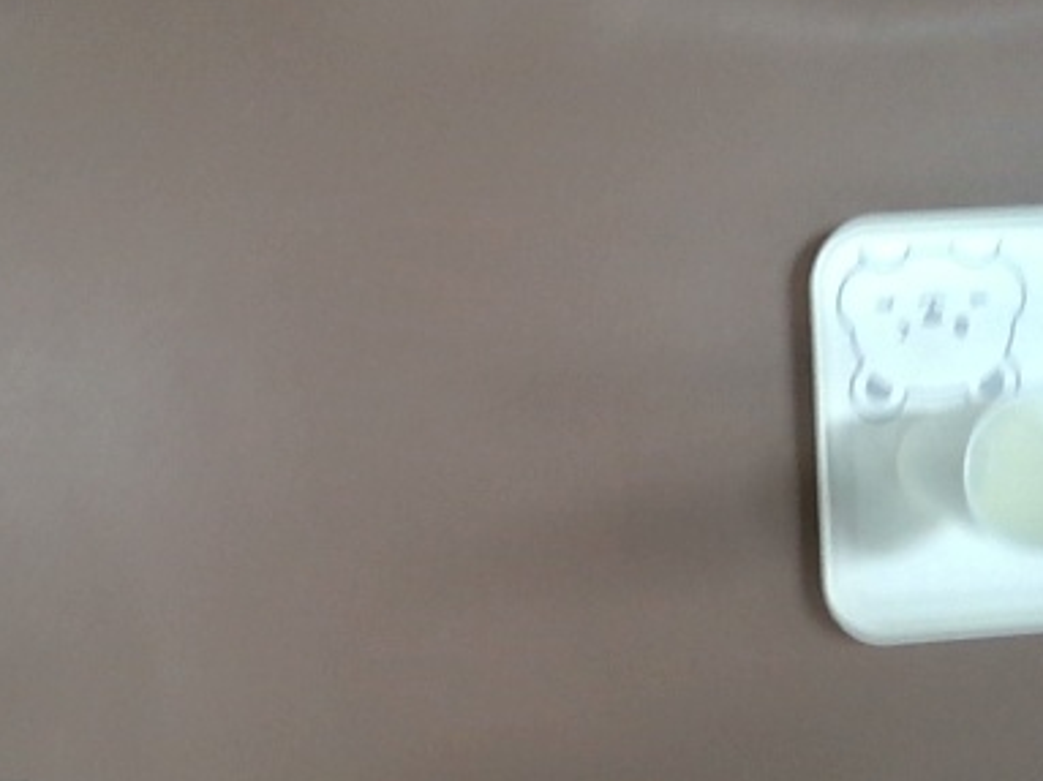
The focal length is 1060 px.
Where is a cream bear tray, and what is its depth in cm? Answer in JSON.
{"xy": [951, 314], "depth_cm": 55.9}
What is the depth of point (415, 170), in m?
0.548
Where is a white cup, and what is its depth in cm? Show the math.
Position in the image: (1030, 469)
Edge pixels: (997, 404), (1031, 544)
Size in pixels = sqrt((1031 - 997)^2 + (544 - 404)^2) = 144 px
Physical size: about 7.2 cm
Distance = focal length * physical size / size in pixels = 1060 * 7.2 / 144 = 53.0 cm
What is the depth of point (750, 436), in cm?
56.1
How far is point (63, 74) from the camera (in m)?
0.539
